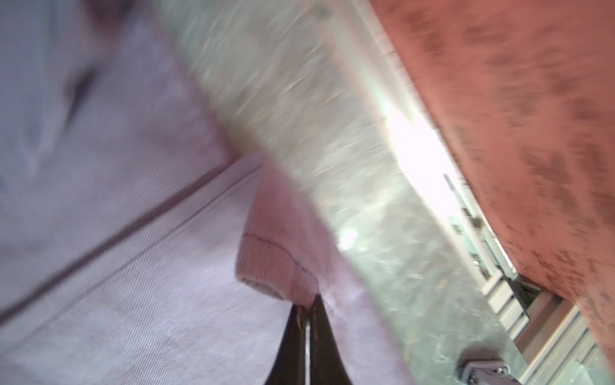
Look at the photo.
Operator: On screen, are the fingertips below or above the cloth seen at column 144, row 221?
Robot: below
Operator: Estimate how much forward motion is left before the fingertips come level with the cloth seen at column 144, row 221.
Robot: ~4.2 centimeters
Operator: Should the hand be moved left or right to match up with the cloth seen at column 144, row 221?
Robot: left
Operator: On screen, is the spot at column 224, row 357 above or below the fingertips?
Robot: below
